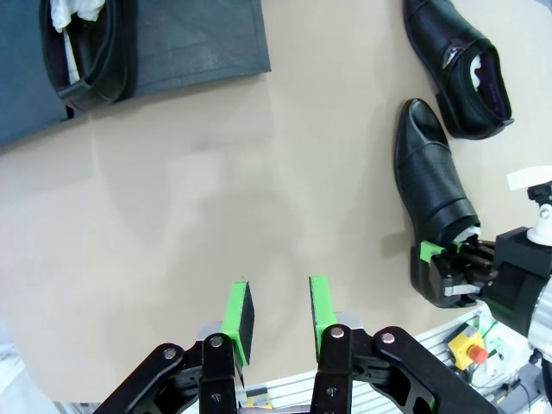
- the bench seen at 215,216 depth value (cm): 37
- camera-to-stand seen at 189,44 distance (cm): 27
- more distant: the spot at 419,355 or the spot at 29,353: spot at 29,353
- depth order the spot at 305,328 vs the spot at 426,189 - farther: spot at 305,328
- the stand seen at 189,44 → the bench seen at 215,216 length (cm): 20
- the spot at 40,294 distance from lens (cm): 34
